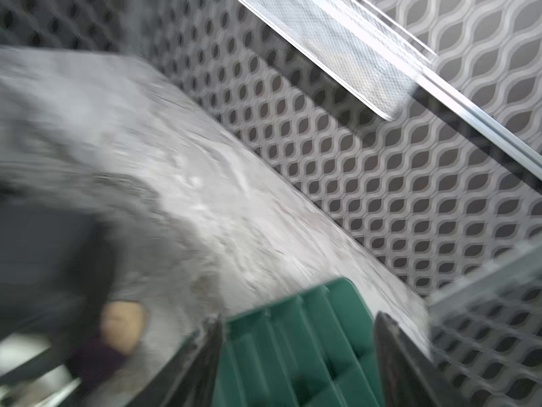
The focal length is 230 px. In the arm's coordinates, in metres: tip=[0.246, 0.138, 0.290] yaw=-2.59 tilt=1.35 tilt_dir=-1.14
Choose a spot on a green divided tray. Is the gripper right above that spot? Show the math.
Green divided tray: at (298, 348)
Spot straight below the gripper: below the image
Error right in the image ≈ 0.145 m
Error up in the image ≈ 0.082 m
Image right, in the arm's axes = (cos(yaw), sin(yaw)) = (cos(-2.59), sin(-2.59)) = (-0.852, -0.524)
Image up, in the arm's axes = (-sin(yaw), cos(yaw)) = (0.524, -0.852)
Move = error right × image right + error up × image up = 0.145 × (-0.852, -0.524) + 0.082 × (0.524, -0.852) = (-0.081, -0.146) m
Goal = tip + move = (0.246, 0.138) + (-0.081, -0.146) = (0.165, -0.008) m
Length of the move = √((-0.081)² + (-0.146)²) = 0.167 m
Lined up (within 0.02 m)? 0.167 ≥ 0.02, so no
